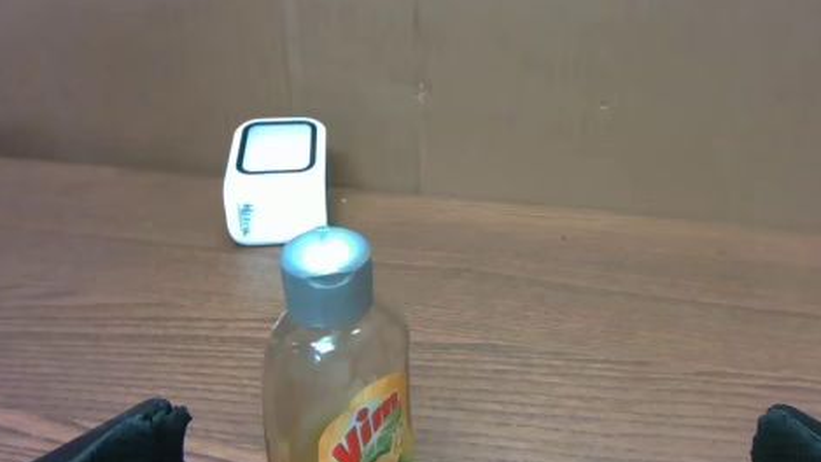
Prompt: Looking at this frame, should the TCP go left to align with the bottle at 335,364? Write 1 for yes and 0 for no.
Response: 1

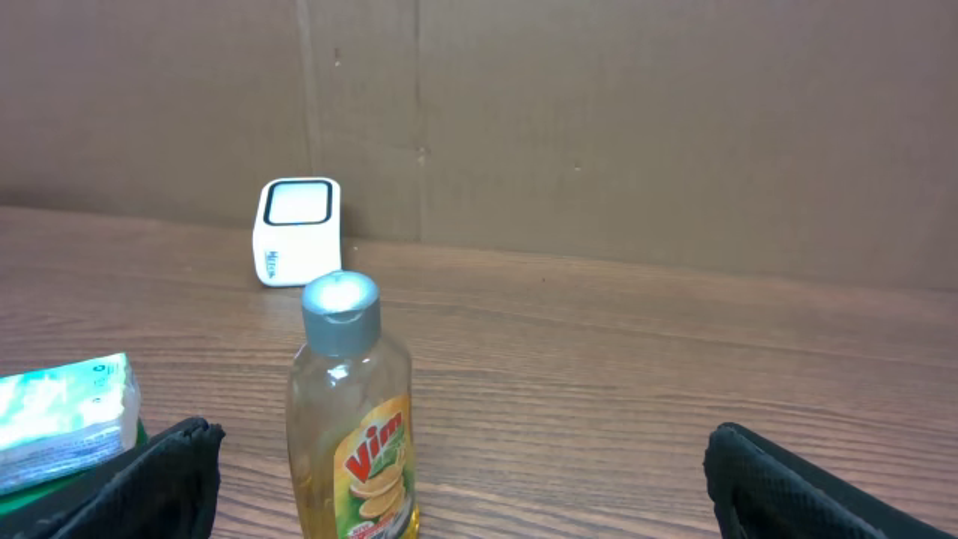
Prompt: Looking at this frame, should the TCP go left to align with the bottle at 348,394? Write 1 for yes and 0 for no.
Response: 1

